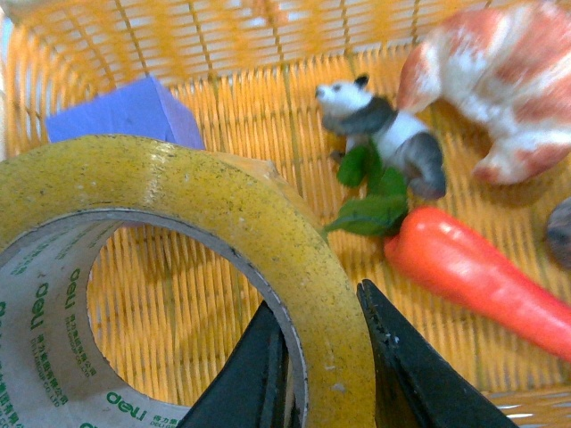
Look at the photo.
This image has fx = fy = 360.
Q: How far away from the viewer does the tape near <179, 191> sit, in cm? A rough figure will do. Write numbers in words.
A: Seven centimetres.
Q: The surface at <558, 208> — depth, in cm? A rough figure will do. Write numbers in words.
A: Twenty centimetres.
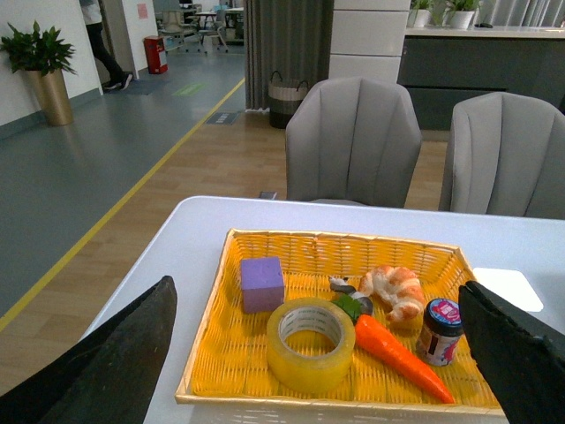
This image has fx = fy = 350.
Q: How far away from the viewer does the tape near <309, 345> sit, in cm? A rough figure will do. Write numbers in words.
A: Forty-eight centimetres.
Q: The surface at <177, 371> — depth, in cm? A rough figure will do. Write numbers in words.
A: Forty-five centimetres.
